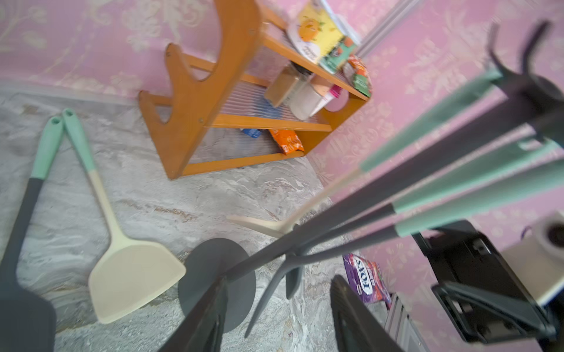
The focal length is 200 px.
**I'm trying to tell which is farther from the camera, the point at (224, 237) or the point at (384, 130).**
Probably the point at (384, 130).

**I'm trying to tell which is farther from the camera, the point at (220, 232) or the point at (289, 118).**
Probably the point at (289, 118).

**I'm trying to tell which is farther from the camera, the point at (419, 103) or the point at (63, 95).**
Probably the point at (419, 103).

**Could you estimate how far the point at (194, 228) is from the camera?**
Looks like 360 mm.

